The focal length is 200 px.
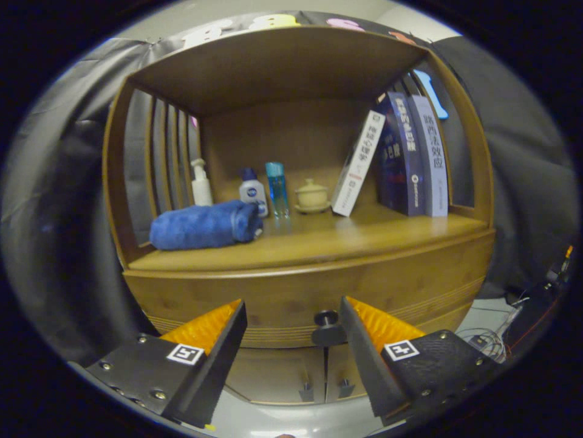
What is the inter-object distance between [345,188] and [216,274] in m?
0.279

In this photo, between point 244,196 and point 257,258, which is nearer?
point 257,258

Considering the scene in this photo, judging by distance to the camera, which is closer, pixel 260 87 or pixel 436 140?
pixel 436 140

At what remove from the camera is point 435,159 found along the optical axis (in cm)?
25.0

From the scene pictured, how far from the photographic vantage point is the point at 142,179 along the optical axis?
52.9cm

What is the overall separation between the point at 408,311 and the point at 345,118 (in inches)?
21.62

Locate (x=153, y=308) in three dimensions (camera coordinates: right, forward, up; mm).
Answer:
(-196, 202, -140)

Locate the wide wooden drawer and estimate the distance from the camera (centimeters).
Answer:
(302, 298), 19.3 centimeters

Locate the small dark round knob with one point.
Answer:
(327, 327)

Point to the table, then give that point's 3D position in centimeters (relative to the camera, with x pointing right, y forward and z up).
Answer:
(326, 240), at (4.3, 23.9, -3.0)

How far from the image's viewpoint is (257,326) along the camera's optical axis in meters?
0.203

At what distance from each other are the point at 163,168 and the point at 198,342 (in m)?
0.367

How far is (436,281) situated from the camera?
0.640 ft

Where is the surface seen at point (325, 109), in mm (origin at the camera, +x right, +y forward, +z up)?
(95, 482, 358)

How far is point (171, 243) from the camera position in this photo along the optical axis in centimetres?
25.2

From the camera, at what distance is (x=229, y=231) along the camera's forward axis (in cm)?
25.3

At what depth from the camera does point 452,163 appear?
22.52 inches

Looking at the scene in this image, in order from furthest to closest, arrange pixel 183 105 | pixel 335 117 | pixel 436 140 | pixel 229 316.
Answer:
pixel 335 117 > pixel 183 105 > pixel 436 140 > pixel 229 316

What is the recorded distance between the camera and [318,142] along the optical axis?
1.646 ft

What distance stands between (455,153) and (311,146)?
24.65 inches
